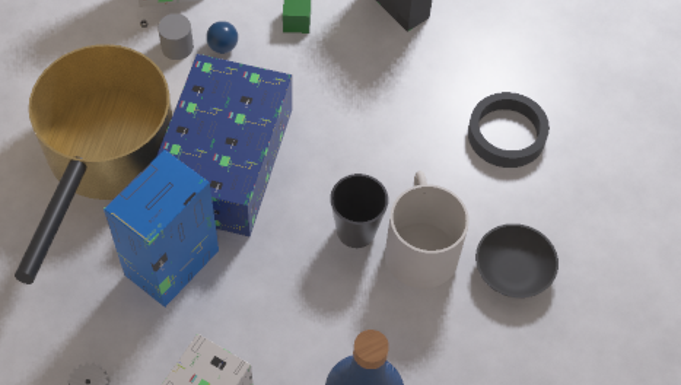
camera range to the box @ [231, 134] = 4.4 feet.
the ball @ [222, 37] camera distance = 4.8 feet.
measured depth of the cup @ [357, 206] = 4.5 feet.
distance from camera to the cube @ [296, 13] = 4.9 feet.
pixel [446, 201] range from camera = 4.3 feet.
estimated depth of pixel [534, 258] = 4.4 feet.
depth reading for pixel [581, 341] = 4.3 feet.
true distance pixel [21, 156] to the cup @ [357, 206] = 1.4 feet.
